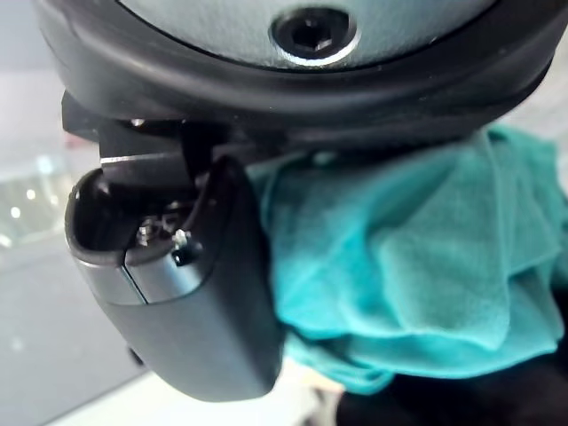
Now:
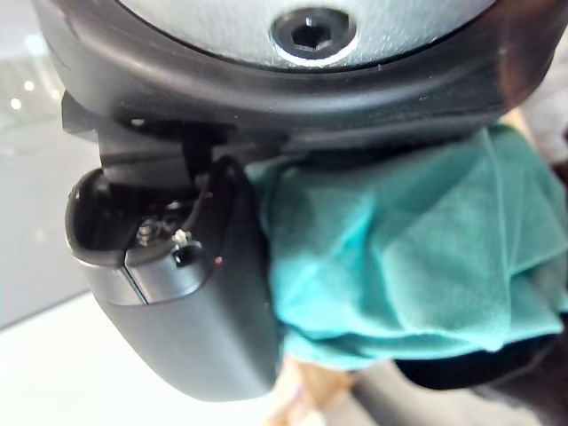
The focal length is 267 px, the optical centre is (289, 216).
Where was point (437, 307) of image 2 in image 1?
moved
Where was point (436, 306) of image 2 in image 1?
moved
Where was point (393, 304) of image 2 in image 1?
moved
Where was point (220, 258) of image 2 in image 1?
on the gripper
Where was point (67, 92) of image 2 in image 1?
on the gripper
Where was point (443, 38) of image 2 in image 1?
on the gripper
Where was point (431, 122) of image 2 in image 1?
on the gripper
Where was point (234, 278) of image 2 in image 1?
on the gripper
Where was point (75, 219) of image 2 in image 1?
on the gripper
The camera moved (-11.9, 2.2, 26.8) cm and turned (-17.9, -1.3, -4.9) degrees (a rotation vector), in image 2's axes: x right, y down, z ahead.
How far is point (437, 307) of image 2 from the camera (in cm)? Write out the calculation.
Same point in image 1: it moved, so can't triangulate
Depth ≈ 7.1 cm
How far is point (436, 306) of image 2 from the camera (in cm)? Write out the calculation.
Same point in image 1: it moved, so can't triangulate
Depth ≈ 7.1 cm
